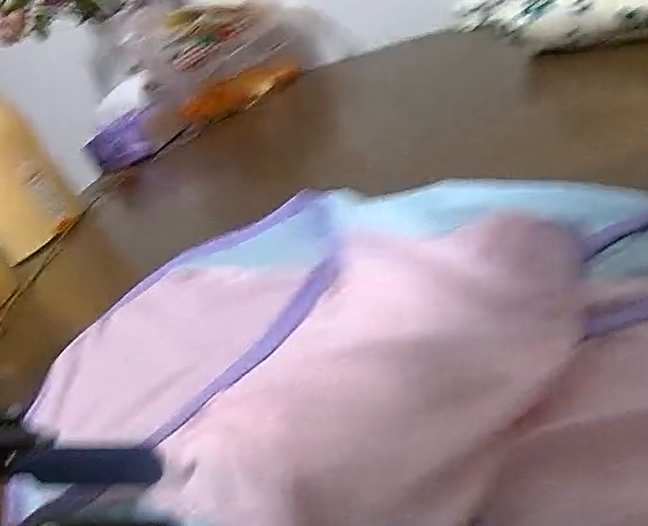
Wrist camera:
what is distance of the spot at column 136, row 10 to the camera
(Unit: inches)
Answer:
40.3 in
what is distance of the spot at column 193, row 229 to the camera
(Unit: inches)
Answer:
23.1 in
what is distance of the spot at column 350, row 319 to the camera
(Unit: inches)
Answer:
12.1 in
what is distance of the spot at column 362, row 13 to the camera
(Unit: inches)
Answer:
35.9 in
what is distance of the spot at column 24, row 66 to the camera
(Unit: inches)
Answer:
62.0 in
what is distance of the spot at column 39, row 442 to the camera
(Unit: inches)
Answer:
9.6 in
